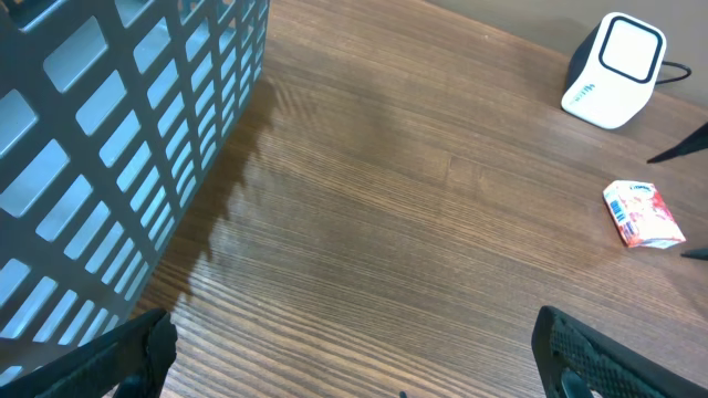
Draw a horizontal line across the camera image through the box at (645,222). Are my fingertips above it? no
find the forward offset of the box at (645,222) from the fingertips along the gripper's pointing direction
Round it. 26 cm
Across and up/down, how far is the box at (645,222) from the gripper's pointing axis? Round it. right: 31 cm / down: 12 cm
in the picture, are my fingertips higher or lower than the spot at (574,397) higher
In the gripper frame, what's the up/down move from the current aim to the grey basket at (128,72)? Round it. up: 6 cm
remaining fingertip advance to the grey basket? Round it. 8 cm
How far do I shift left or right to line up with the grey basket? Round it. left: 9 cm
